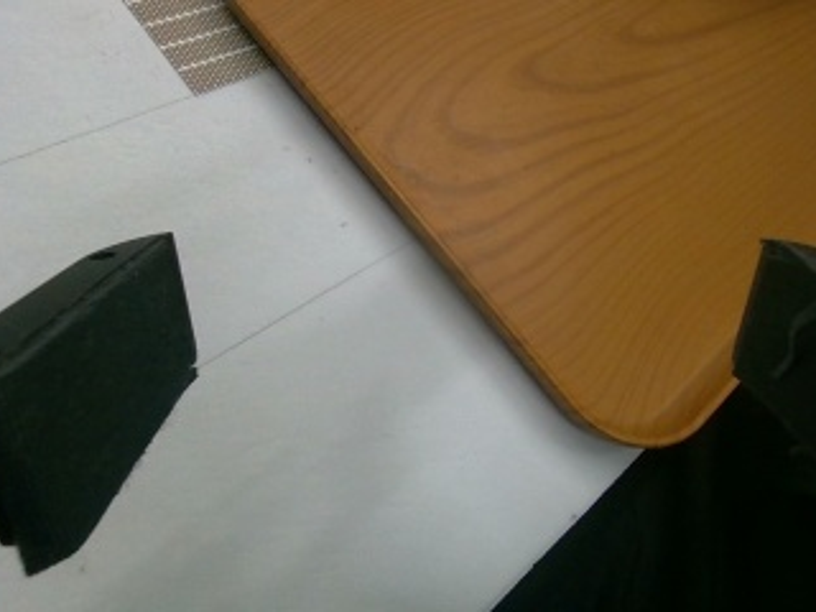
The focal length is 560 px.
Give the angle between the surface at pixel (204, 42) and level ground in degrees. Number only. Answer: 1
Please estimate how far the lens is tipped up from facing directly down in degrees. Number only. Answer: 28
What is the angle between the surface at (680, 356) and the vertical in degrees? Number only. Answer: 89
